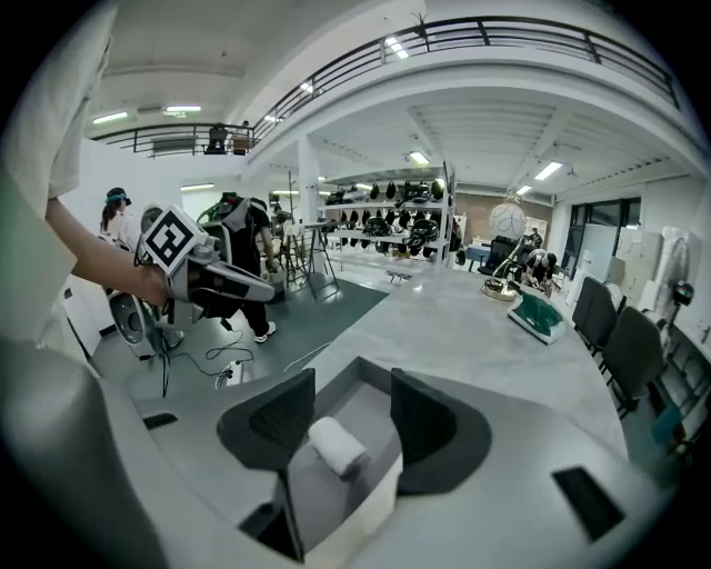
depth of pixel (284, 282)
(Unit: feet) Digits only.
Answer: 8.5
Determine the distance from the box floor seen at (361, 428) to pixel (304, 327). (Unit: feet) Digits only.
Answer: 4.9
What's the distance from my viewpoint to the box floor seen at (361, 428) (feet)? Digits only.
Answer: 0.6
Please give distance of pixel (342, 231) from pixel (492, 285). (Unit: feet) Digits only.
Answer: 7.7
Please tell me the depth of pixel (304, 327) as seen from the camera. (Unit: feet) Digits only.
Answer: 5.3
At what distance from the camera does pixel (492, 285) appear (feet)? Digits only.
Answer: 1.9
